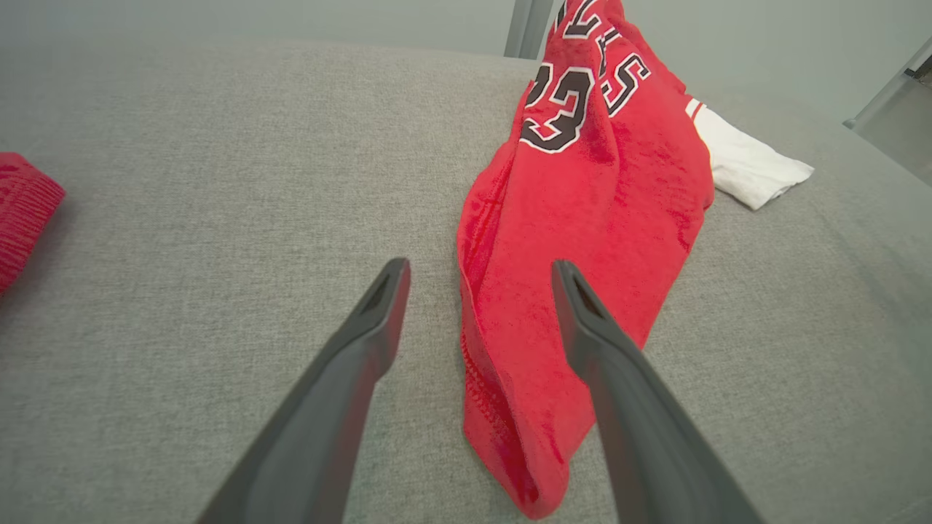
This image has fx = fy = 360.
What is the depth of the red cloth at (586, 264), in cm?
20.0
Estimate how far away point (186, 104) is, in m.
0.243
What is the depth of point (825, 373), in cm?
19.6
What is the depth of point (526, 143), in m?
0.233
